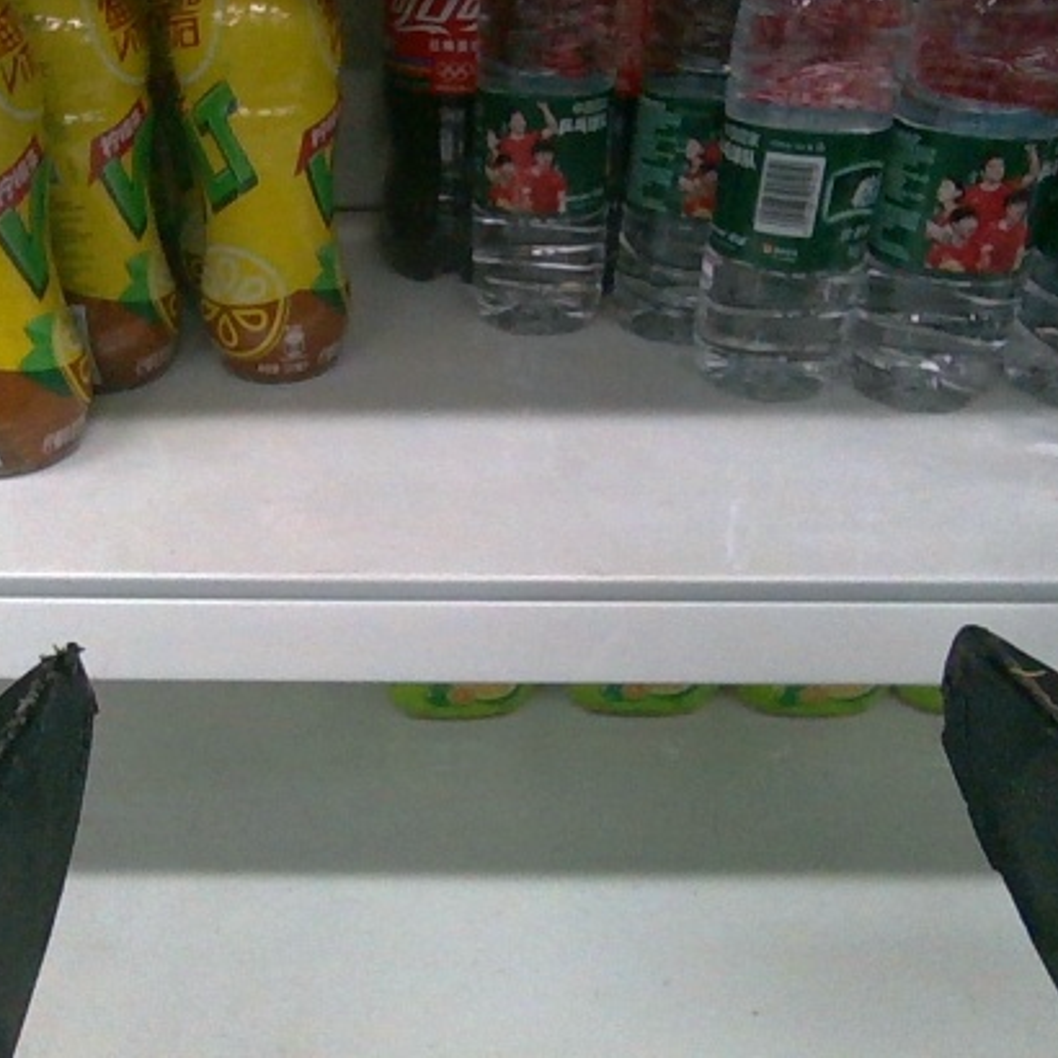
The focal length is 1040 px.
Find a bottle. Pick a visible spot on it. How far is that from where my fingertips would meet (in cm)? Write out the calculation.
Where the fingertips would meet: at (506, 698), depth: about 10.0 cm
Bottle: at (821, 32), depth: about 37.9 cm
Forward = object depth - fingertip depth = 37.9 - 10.0 = 27.9 cm
Right of the fingertips: about 14.0 cm
Down from the fingertips: about -18.2 cm
Straight-line distance = sqrt(forward^2 + right^2 + down^2) = sqrt(27.9^2 + 14.0^2 + (-18.2)^2) = 36.1 cm
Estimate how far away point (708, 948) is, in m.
0.511
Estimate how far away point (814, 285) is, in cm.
42.1
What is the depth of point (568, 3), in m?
0.439
